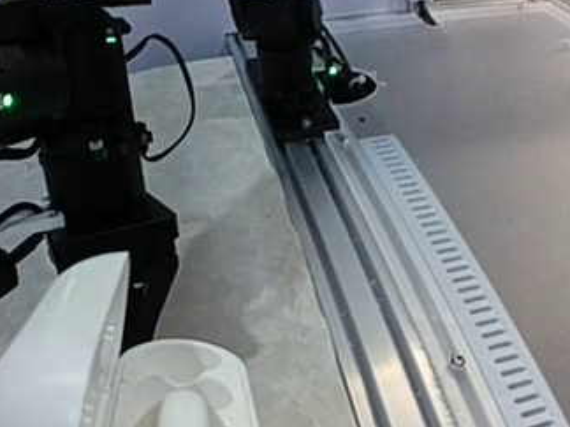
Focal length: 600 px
Input: Find the distance between point (x=412, y=361) and the camera. In cm, please. Answer in JSON.
Output: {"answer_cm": 38}
Input: Find the distance between point (x=401, y=232) and the camera. In cm, please. Answer in JSON.
Output: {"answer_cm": 48}
Input: Find the distance between point (x=486, y=64) and the camera. In cm, please. Answer in JSON.
Output: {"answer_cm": 71}
Input: Find the distance between point (x=451, y=352) and the camera. In cm, please. Answer in JSON.
Output: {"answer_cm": 39}
Input: Find the distance between point (x=219, y=71) and the camera. In cm, please. Answer in JSON.
Output: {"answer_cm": 75}
